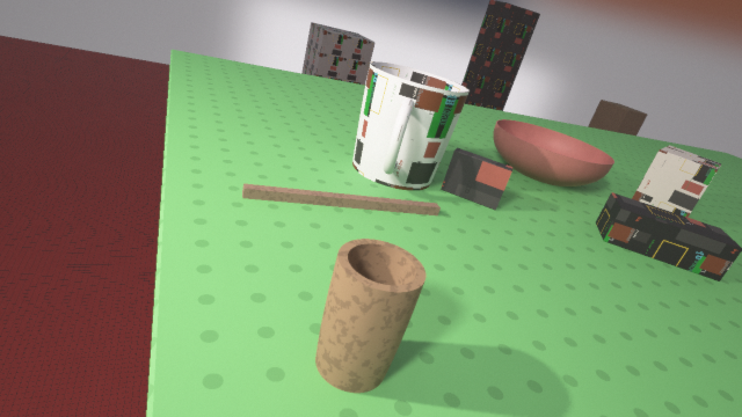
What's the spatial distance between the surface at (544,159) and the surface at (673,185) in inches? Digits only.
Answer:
6.8
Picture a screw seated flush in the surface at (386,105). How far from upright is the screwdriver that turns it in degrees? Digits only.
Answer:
87
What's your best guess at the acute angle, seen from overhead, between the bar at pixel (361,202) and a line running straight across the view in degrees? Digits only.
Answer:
17
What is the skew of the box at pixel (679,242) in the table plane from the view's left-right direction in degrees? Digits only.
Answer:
17
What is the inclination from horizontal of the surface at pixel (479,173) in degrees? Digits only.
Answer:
90
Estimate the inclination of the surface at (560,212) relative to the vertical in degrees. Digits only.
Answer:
90
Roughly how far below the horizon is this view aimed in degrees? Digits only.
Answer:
25
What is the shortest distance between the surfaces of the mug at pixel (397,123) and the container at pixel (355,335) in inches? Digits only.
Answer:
6.6
